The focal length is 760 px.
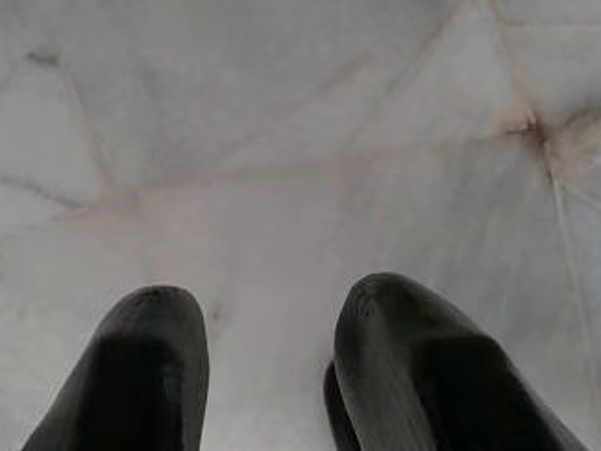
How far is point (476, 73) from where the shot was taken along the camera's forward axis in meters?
0.700

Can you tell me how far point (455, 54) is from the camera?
70.3cm

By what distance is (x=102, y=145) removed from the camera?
0.715 metres

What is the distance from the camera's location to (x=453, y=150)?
69.1 centimetres

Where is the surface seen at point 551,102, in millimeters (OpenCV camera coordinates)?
(220, -108, 693)

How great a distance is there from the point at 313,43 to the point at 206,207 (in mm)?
185

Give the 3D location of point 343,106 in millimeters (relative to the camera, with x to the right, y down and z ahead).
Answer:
(37, -109, 703)

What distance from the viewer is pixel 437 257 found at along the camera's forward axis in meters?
0.680

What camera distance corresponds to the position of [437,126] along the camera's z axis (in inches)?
27.35

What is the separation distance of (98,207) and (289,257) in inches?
7.53

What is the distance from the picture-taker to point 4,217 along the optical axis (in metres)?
0.714

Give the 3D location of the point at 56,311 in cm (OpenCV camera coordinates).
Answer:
(-23.8, 8.4, 70.0)

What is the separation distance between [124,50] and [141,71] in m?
0.028

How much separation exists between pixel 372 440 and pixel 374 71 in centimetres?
64.4

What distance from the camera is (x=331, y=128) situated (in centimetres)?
70.1

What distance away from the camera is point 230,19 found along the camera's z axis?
72.2 centimetres

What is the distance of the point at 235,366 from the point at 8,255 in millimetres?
252

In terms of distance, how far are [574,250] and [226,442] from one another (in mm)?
351
